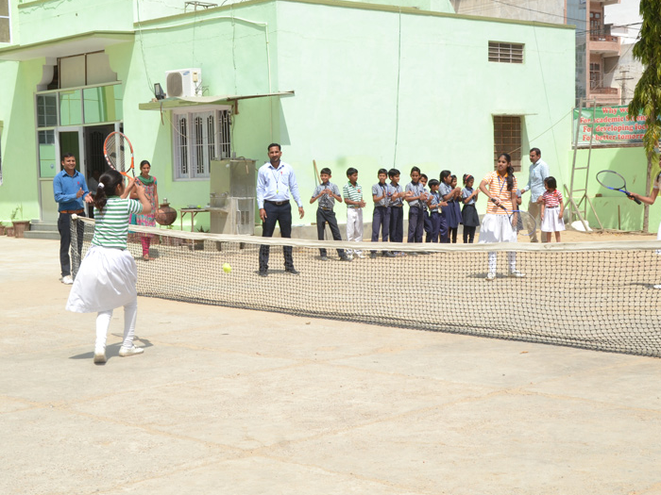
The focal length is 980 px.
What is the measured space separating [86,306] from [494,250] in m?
4.29

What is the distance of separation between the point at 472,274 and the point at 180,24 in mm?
9354

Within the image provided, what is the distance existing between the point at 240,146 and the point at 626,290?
9.71 metres

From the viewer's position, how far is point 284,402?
6915 mm

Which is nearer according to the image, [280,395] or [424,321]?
[280,395]

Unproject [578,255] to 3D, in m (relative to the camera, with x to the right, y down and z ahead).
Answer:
(4.51, 0.14, 18.16)

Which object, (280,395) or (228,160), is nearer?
(280,395)

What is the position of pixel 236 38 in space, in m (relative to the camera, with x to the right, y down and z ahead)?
(-1.91, -4.27, 19.89)

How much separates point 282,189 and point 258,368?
726 cm

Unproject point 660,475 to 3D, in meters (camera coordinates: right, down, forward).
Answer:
(1.70, 1.18, 5.15)

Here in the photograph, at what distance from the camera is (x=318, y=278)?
14.8 m

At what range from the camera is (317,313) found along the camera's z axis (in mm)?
11390

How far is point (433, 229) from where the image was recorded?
19.5m

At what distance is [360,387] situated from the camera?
7376 mm

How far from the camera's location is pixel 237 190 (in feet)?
64.1

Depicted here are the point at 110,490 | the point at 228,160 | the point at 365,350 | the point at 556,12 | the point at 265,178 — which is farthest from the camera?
the point at 556,12

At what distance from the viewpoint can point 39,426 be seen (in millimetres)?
6245

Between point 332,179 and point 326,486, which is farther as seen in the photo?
point 332,179

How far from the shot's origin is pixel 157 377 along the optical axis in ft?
25.6

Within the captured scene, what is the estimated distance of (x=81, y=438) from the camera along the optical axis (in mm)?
5940

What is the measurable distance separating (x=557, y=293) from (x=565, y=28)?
1447cm

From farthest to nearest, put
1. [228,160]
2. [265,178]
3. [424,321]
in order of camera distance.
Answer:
[228,160] → [265,178] → [424,321]

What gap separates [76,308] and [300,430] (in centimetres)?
306
